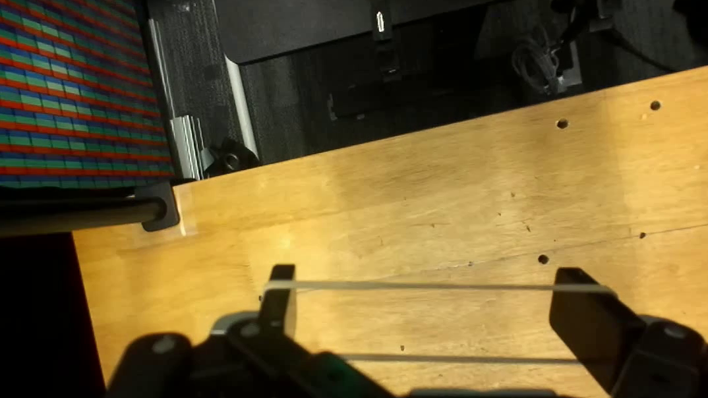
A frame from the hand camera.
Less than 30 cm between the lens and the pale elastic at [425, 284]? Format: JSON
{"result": false}
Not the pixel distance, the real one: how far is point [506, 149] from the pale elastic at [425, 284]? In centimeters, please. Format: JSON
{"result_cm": 15.9}
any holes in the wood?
yes, a few small ones
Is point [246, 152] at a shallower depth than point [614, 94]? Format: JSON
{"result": false}
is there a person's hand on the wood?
No, there's no hand in view.
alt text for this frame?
Black gripper over a wooden surface
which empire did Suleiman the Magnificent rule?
the Ottoman Empire
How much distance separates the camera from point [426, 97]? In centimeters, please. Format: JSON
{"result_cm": 135.2}
